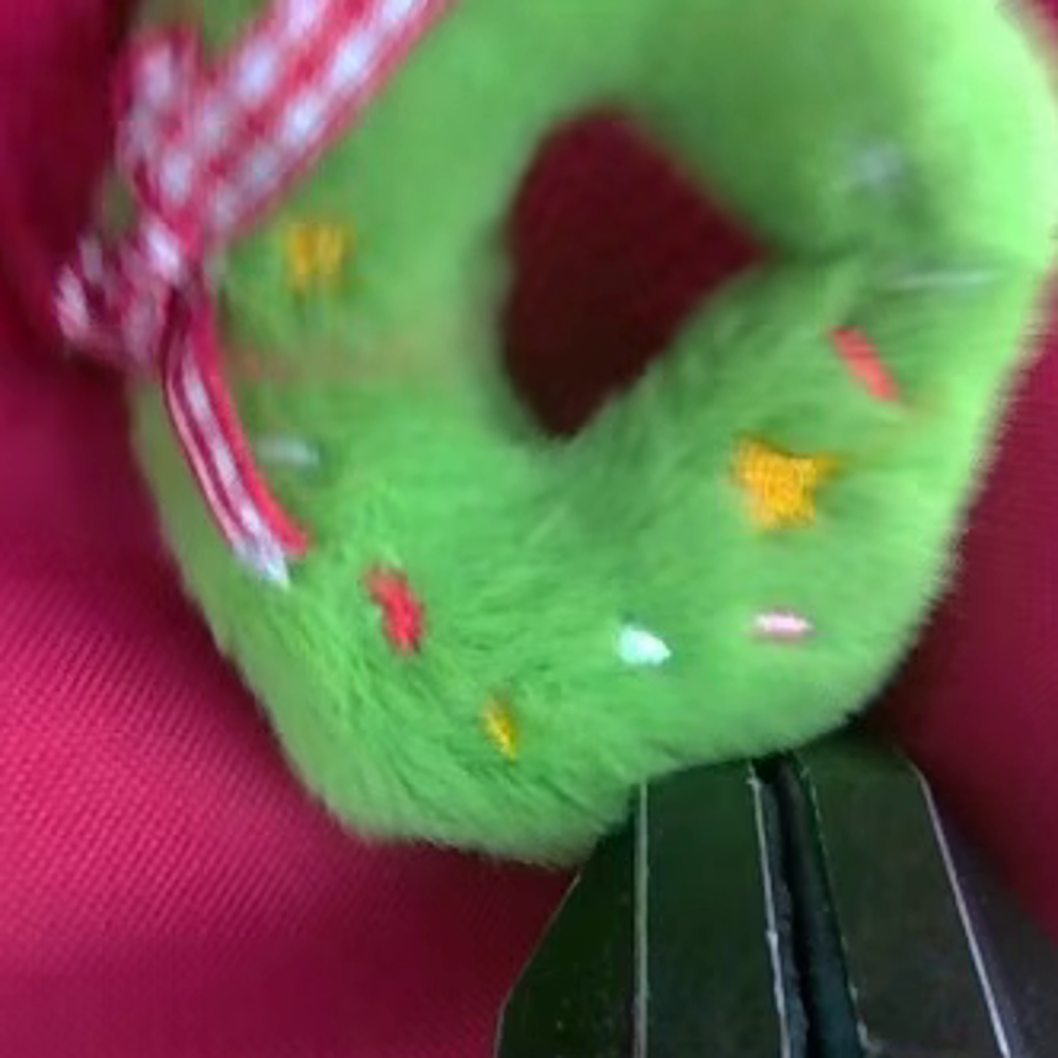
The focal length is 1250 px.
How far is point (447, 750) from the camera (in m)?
0.080
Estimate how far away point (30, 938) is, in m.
0.088
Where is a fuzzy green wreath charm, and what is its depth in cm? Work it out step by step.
Position in the image: (489, 619)
Edges: (138, 387), (1011, 387)
Size in the image = 1011 - 138 = 873 px
Real size ≈ 5.5 cm
Depth = focal length × real size / size in the image = 1250 × 5.5 / 873 = 7.9 cm
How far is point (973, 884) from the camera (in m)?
0.070
